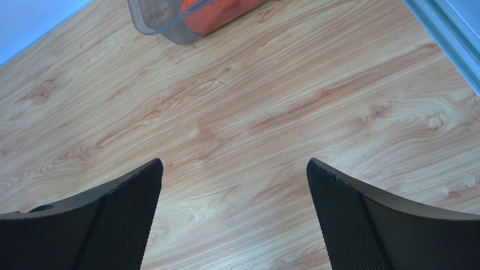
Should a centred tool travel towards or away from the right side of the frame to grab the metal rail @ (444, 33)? Towards
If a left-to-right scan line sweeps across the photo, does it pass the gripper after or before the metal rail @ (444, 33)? Before
